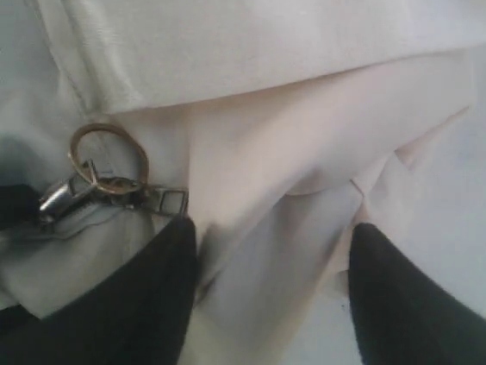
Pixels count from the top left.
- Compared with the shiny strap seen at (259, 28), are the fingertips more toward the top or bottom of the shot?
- bottom
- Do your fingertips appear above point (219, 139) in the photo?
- no
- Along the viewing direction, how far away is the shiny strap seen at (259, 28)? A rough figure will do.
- 12 centimetres
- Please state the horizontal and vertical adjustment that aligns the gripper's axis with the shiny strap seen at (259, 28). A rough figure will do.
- 0 centimetres to the left / 6 centimetres up
